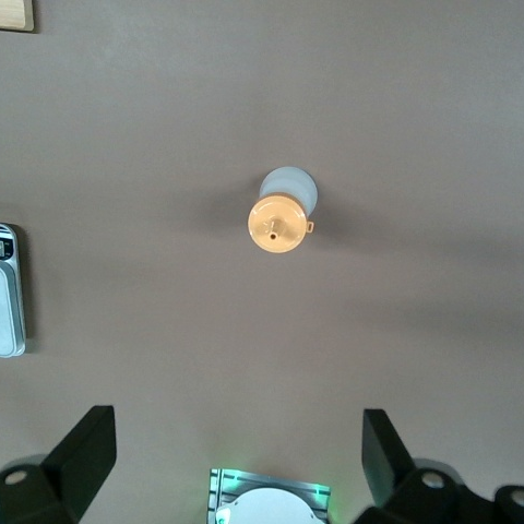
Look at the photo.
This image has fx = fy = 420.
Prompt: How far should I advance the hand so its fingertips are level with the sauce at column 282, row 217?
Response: 8.7 inches

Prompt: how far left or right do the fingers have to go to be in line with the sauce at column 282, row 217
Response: Right: 0.9 inches

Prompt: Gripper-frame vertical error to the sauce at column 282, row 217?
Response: Up: 3.0 inches

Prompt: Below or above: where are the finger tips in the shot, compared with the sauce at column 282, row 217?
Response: Below

